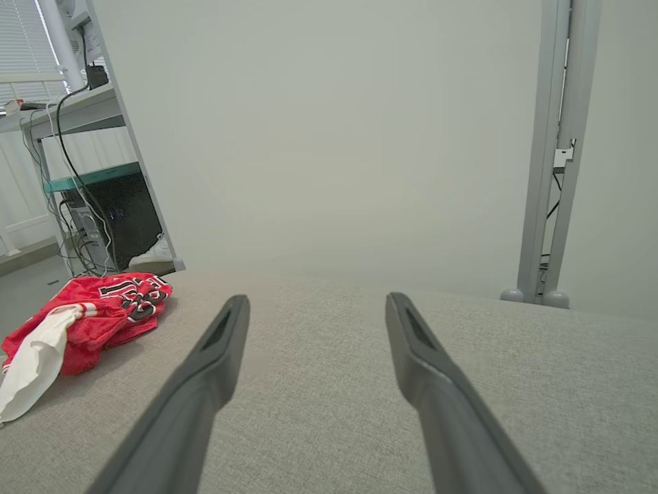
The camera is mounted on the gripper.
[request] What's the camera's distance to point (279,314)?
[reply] 395 mm
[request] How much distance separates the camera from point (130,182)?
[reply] 1548 mm
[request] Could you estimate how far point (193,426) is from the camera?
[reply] 61 mm
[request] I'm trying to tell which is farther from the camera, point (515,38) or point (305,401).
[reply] point (515,38)
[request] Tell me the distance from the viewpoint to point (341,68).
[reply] 643 mm
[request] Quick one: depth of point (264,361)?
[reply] 311 mm
